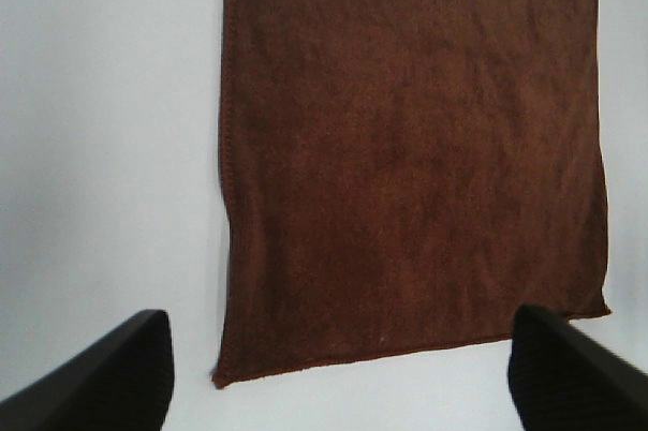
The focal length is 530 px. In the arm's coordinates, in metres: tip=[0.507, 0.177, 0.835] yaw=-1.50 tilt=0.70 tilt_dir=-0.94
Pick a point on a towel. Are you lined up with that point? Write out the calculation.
Towel: at (413, 165)
Where the gripper would land if lowered straight down: (174, 282)
Gap right in the picture: about 0.135 m
Gap up in the picture: about 0.053 m
Picture right, in the arm's axes = (cos(yaw), sin(yaw)) = (cos(-1.50), sin(-1.50)) = (0.071, -0.997)
Picture up, in the arm's axes = (-sin(yaw), cos(yaw)) = (0.997, 0.071)
Move = gap right * picture right + gap up * picture up = 0.135 * (0.071, -0.997) + 0.053 * (0.997, 0.071) = (0.062, -0.131) m
Goal = tip + move = (0.507, 0.177) + (0.062, -0.131) = (0.569, 0.046) m
Distance to move = sqrt(0.062^2 + (-0.131)^2) = 0.145 m
Lined up (within 0.02 m)? 0.145 >= 0.02, so no
